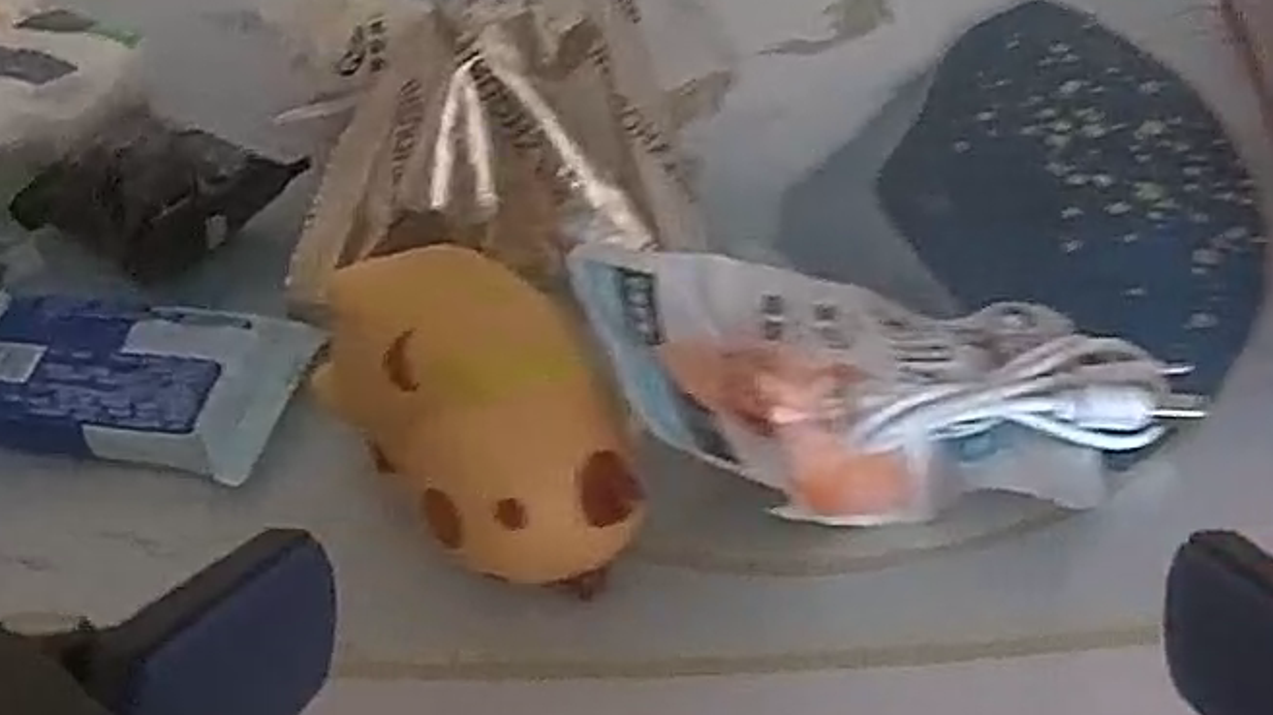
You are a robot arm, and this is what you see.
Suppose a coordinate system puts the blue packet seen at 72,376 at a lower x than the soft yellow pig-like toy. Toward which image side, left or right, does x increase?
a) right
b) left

a

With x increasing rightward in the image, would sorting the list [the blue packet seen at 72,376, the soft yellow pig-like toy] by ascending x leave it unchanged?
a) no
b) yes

b

